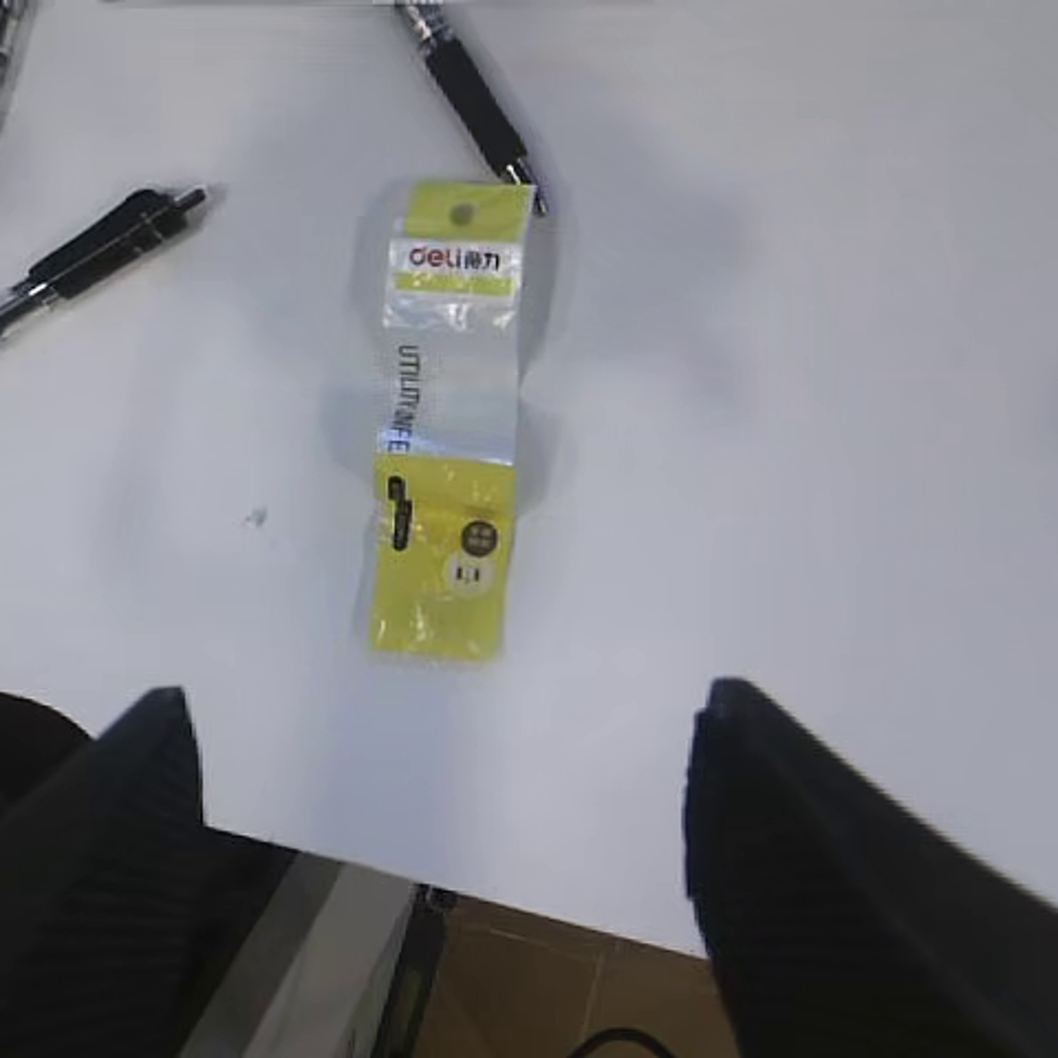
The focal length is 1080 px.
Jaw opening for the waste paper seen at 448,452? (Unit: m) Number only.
0.04
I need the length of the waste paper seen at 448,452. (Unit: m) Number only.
0.14
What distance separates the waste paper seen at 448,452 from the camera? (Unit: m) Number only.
0.30
